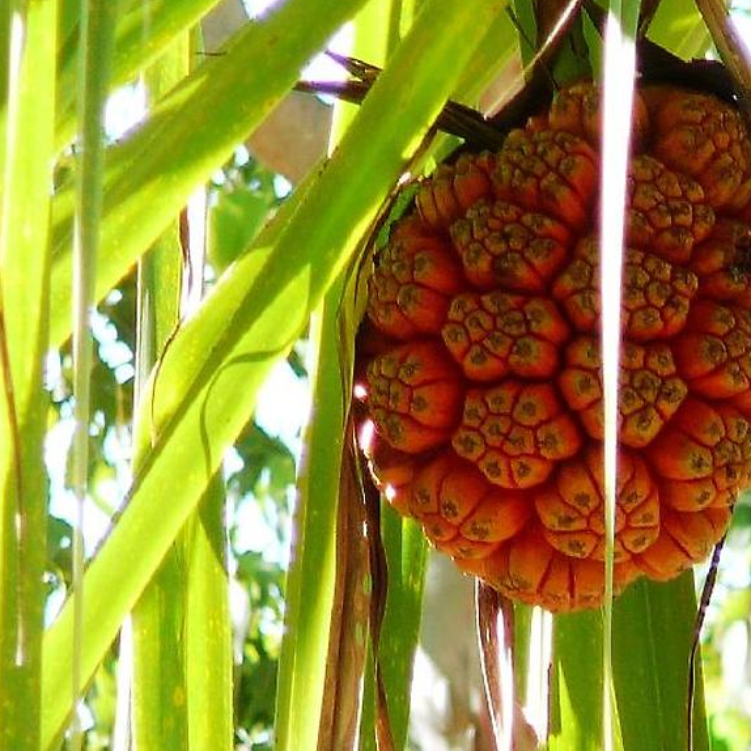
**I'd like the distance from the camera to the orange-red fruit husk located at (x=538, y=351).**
89.7cm

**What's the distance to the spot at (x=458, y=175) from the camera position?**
93.0cm

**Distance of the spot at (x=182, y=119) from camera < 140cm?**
yes

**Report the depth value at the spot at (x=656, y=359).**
90.2cm

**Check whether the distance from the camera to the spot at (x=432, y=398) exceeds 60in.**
no

